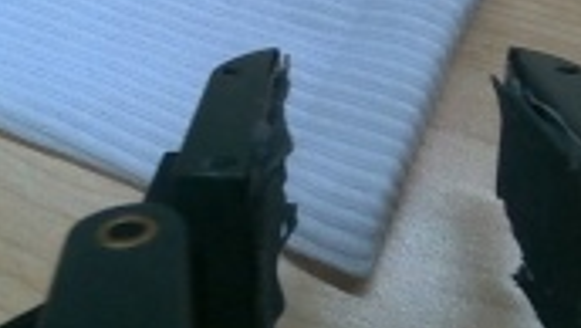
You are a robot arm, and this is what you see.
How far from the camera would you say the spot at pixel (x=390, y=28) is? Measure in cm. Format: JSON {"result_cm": 14.5}
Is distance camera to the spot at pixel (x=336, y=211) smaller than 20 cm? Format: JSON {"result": true}
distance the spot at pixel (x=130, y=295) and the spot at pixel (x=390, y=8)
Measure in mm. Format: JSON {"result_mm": 100}
